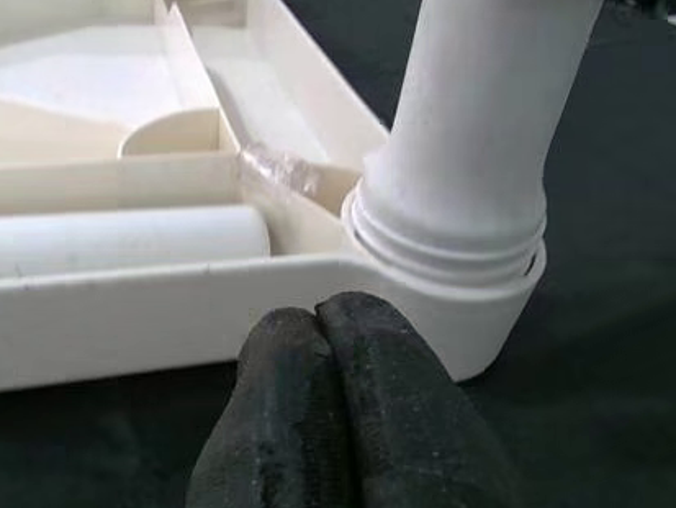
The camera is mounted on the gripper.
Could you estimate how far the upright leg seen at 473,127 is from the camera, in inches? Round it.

I'd say 6 inches.

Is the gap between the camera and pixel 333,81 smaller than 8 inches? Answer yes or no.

No

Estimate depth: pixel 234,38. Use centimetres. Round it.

Pixel 234,38 sits about 37 centimetres away.

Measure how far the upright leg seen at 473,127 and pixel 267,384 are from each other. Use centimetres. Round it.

10 centimetres

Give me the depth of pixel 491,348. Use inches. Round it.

Depth: 8 inches.

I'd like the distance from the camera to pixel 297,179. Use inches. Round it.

I'd estimate 8 inches.

